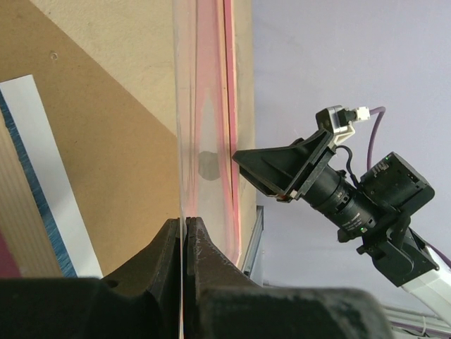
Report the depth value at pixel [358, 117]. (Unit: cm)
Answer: About 45.3 centimetres
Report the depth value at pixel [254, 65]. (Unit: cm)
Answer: About 61.4 centimetres
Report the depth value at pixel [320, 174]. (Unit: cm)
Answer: About 39.3 centimetres
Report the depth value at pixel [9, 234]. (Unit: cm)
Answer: About 11.5 centimetres
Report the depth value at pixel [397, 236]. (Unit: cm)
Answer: About 38.9 centimetres
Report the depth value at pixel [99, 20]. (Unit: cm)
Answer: About 16.2 centimetres
